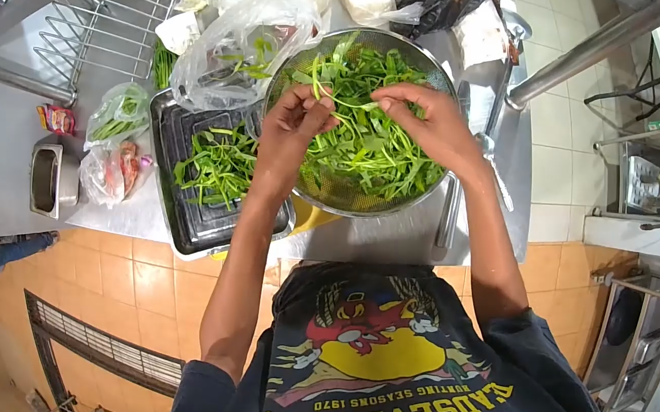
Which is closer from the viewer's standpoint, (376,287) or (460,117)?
(460,117)

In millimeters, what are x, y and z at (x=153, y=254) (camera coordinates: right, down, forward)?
(-971, 281, 1519)

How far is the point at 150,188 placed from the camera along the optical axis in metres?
0.610

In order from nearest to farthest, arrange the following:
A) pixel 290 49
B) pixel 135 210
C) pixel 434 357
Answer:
1. pixel 434 357
2. pixel 290 49
3. pixel 135 210

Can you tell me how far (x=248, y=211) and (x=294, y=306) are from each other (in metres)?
0.209

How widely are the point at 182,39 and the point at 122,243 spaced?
1476 mm

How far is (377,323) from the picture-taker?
0.374 metres

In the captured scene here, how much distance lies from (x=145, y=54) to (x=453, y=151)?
694mm

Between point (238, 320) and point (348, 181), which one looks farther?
point (348, 181)

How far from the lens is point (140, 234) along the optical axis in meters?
0.616

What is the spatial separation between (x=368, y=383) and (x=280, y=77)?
0.442 m

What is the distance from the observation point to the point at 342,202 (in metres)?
0.545

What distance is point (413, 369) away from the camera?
271mm

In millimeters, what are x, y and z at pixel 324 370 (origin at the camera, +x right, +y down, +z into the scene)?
(-6, 167, 287)

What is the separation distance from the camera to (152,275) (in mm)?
1537

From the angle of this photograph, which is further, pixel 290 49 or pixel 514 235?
pixel 514 235

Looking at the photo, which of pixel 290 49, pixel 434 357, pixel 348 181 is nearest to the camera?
pixel 434 357

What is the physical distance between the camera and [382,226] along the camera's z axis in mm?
566

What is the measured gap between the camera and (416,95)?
0.319 m

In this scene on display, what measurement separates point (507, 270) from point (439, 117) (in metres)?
0.198

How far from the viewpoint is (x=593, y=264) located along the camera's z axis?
1315mm

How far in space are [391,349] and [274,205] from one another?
0.207 meters

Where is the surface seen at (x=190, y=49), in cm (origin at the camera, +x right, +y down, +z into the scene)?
(-22.4, -24.5, 41.7)
